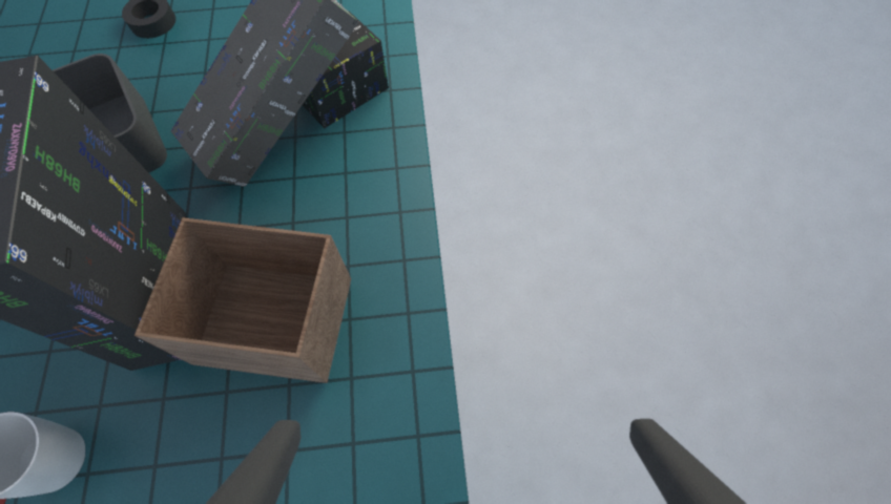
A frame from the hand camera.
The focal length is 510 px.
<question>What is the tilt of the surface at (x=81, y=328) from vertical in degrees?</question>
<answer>Approximately 0 deg.</answer>
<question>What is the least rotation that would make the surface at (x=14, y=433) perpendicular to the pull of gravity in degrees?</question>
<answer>Approximately 85 deg.</answer>
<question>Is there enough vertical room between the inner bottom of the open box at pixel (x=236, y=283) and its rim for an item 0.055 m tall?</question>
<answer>Yes.</answer>
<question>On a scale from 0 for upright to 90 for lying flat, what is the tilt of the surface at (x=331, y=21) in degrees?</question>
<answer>Approximately 0 deg.</answer>
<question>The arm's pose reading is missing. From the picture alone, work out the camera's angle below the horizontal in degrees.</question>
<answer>Approximately 64 deg.</answer>
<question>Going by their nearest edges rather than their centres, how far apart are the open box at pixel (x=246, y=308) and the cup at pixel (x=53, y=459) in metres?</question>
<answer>Approximately 0.094 m.</answer>
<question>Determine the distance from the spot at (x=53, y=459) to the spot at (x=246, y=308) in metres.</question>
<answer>Approximately 0.172 m.</answer>
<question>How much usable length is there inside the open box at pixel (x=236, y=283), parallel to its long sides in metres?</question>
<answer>Approximately 0.115 m.</answer>
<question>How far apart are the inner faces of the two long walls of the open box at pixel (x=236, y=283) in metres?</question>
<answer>Approximately 0.091 m.</answer>
